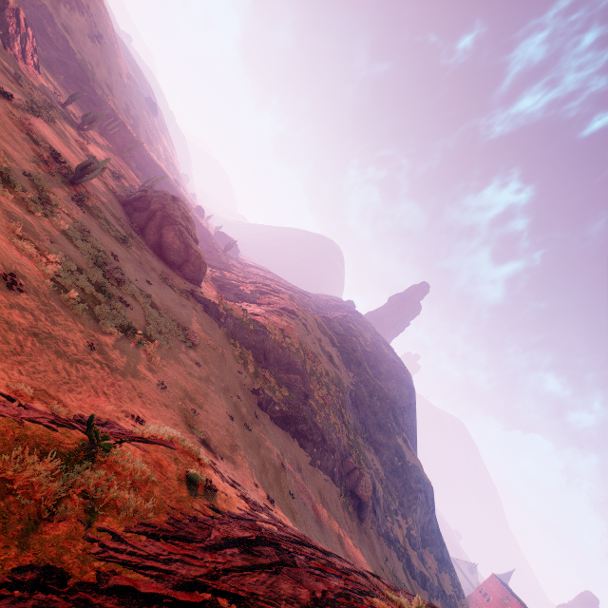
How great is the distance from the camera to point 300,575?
14.3 ft

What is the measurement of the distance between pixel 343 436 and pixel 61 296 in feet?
106

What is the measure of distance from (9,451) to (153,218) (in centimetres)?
3029

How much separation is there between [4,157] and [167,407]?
1385 cm

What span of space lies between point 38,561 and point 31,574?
0.62 feet

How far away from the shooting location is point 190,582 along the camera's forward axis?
338cm

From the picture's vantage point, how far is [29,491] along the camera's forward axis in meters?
3.41

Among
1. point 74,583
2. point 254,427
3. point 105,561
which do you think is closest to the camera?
point 74,583

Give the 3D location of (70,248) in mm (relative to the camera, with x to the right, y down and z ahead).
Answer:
(-10938, -2607, 14258)

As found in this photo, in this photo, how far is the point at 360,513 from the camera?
30.8 m

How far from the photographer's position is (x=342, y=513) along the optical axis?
1073 inches

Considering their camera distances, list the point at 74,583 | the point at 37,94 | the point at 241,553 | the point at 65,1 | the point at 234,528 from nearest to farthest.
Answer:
1. the point at 74,583
2. the point at 241,553
3. the point at 234,528
4. the point at 37,94
5. the point at 65,1

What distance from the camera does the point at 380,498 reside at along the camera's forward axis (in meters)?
37.5

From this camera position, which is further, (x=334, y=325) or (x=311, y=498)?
(x=334, y=325)

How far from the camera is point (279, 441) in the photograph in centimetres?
2475

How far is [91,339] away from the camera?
1104 centimetres

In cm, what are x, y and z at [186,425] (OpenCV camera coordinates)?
(-506, 522, 1310)

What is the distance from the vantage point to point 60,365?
29.1 ft

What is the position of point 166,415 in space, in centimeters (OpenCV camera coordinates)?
(-546, 444, 1209)

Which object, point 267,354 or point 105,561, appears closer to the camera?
point 105,561

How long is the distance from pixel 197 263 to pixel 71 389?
2325cm

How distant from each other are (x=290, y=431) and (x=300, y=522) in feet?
33.9
